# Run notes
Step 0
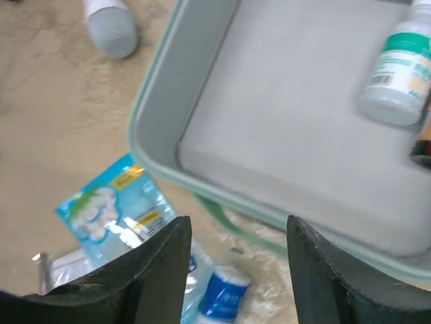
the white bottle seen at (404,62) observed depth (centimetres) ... 24
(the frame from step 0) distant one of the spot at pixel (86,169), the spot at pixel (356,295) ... spot at pixel (86,169)
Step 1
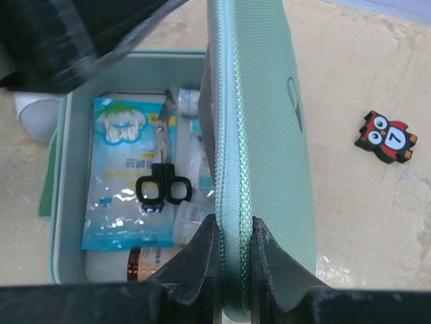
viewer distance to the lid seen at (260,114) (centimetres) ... 15
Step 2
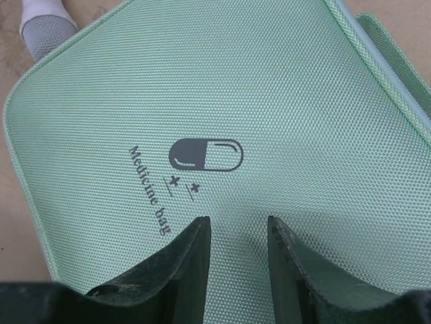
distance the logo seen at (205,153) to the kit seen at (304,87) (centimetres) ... 6
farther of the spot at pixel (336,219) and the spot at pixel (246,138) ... spot at pixel (246,138)
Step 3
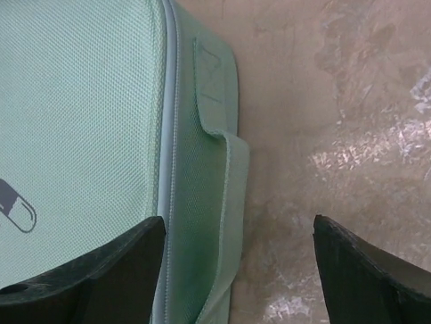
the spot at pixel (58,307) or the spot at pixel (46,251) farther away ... spot at pixel (46,251)
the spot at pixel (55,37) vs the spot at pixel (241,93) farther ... spot at pixel (241,93)
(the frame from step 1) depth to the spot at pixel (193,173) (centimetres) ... 40
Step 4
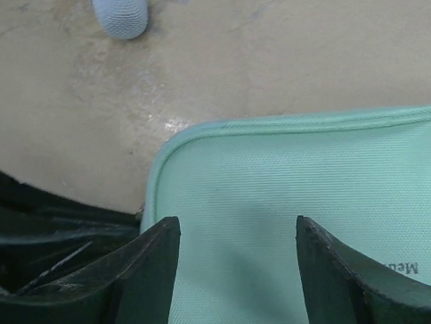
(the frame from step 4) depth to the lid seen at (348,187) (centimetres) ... 19
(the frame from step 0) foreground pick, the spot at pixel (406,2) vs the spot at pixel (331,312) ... spot at pixel (331,312)
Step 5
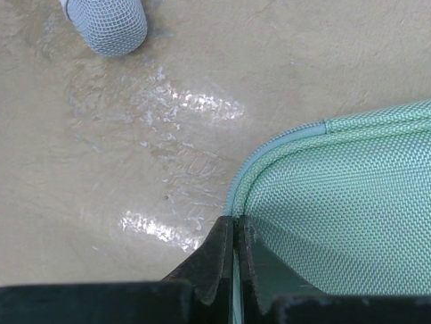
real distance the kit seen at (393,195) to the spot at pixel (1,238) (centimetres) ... 29
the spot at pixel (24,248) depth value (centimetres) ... 28
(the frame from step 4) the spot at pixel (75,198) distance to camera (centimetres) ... 32
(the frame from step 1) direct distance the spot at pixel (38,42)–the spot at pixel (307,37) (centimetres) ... 47
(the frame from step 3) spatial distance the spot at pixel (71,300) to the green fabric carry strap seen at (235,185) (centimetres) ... 13
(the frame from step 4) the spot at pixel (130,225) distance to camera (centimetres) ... 22
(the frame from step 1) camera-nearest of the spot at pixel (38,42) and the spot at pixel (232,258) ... spot at pixel (38,42)
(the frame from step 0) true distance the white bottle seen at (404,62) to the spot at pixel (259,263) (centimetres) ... 20
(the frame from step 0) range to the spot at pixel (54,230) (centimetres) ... 38
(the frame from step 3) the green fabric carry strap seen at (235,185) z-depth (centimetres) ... 19
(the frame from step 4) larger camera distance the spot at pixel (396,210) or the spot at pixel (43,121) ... spot at pixel (43,121)
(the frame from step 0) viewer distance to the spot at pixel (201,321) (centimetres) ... 28
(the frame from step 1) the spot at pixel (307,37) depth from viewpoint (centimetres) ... 50
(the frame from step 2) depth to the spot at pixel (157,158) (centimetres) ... 19
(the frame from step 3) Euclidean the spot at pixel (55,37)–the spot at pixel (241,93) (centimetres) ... 12
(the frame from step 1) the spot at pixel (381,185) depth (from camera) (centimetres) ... 43
